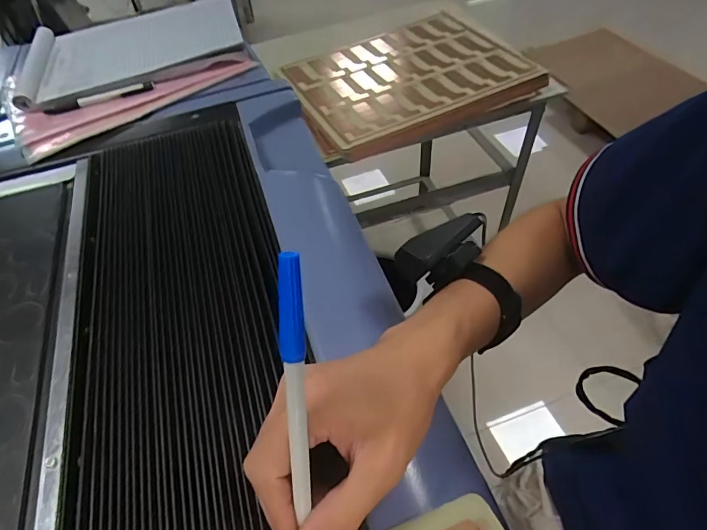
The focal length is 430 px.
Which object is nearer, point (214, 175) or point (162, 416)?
point (162, 416)

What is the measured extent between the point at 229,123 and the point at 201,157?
63 millimetres

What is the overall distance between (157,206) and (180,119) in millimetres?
134

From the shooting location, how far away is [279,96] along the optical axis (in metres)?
0.53

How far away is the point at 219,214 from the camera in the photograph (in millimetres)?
409

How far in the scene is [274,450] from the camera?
0.20 m

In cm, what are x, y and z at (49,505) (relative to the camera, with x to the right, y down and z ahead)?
(-19.0, 15.0, 25.2)

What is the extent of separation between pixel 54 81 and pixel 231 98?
25.5 centimetres

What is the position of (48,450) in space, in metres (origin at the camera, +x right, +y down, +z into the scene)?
(-0.205, 0.125, 0.274)

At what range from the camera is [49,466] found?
267 millimetres

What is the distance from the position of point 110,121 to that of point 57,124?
6.1 cm

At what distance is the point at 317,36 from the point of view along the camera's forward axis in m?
1.12

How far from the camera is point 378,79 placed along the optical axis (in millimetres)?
883

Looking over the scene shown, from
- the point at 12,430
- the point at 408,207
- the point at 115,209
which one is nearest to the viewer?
the point at 12,430

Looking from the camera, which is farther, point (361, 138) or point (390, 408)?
point (361, 138)

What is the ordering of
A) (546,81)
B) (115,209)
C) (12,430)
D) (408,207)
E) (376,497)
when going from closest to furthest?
(376,497) → (12,430) → (115,209) → (546,81) → (408,207)

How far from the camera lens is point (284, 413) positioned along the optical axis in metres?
0.21

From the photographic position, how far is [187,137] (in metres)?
0.50

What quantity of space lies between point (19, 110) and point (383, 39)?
0.73m

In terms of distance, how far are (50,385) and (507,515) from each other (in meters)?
0.43

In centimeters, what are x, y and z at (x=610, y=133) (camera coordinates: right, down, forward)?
(116.6, -59.4, 207.5)

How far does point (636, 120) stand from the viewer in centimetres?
205.7

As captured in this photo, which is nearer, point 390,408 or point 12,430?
point 390,408
